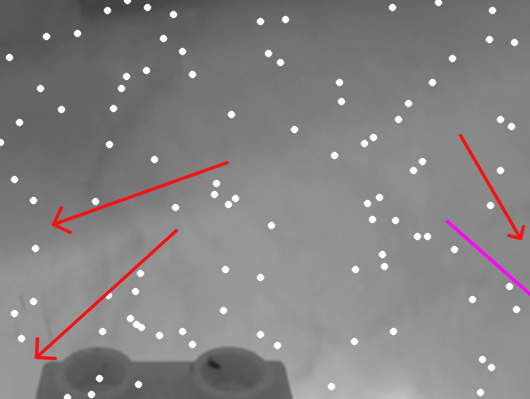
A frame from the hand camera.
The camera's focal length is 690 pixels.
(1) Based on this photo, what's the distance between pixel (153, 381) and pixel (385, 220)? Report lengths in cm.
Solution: 10.9 cm
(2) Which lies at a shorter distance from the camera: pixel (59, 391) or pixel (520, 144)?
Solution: Pixel (59, 391)
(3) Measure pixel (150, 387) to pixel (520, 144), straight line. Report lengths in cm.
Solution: 13.8 cm
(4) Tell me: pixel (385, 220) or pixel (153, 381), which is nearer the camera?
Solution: Pixel (153, 381)
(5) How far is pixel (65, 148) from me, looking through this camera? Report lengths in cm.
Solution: 15.9 cm
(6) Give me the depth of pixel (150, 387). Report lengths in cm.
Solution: 8.3 cm
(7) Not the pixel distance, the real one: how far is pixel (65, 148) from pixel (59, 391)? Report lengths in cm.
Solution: 9.1 cm
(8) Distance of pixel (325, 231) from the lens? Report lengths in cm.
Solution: 17.8 cm
